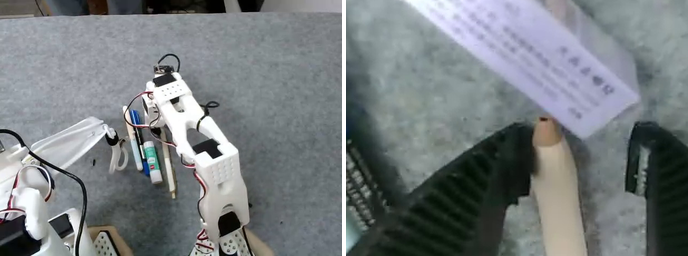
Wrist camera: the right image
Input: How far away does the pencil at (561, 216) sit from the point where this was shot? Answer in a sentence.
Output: Its depth is about 5.5 in.
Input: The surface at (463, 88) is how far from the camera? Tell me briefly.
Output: About 5.0 in from the camera.
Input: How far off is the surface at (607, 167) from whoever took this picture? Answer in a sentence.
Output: It's about 5.4 in away.
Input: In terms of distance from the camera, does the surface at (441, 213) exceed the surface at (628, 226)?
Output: No
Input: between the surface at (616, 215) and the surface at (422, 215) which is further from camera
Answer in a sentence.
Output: It's the surface at (616, 215).
